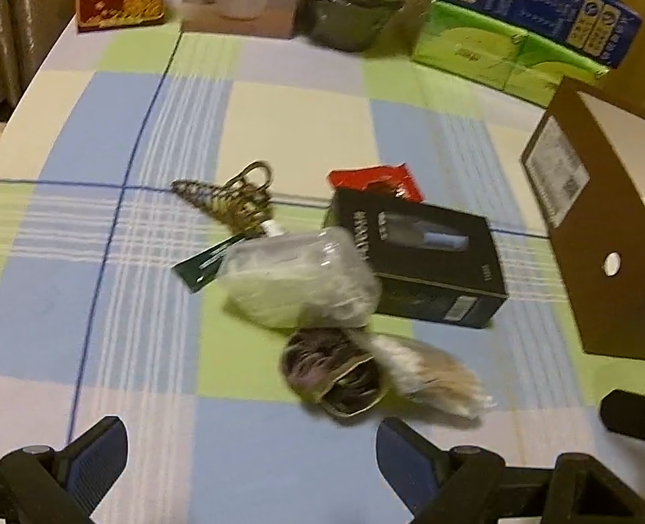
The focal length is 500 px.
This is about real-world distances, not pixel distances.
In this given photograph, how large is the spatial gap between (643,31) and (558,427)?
0.82 meters

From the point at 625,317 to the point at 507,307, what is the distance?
0.10 m

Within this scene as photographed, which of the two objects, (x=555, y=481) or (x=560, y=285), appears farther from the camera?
(x=560, y=285)

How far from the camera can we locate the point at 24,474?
74 mm

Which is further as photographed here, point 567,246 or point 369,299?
point 567,246

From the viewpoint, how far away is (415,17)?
602mm

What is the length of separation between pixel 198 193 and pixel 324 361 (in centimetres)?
18.4

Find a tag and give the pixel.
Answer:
[205, 265]

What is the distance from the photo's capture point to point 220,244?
1.133 ft

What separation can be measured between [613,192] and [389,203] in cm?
19.3

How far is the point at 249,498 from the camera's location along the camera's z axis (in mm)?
250

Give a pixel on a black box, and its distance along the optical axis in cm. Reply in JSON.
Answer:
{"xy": [420, 252], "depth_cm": 33.8}

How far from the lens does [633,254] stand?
0.33 meters

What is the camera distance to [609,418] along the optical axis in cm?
32.0

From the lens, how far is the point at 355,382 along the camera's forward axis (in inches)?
10.83

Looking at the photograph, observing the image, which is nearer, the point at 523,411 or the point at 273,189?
the point at 523,411

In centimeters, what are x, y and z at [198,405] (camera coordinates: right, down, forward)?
(-7.2, 8.3, 27.8)

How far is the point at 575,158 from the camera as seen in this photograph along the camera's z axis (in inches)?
16.43

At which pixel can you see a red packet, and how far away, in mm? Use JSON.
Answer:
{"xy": [376, 180], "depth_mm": 399}

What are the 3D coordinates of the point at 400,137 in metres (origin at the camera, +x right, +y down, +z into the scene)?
(0.080, -0.125, 0.490)
